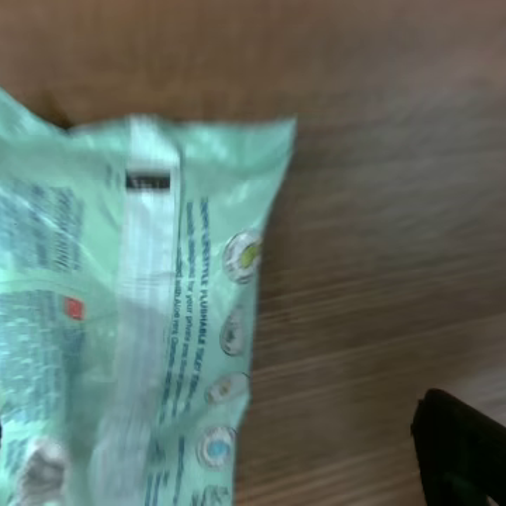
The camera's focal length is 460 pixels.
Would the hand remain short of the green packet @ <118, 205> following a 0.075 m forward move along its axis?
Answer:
nope
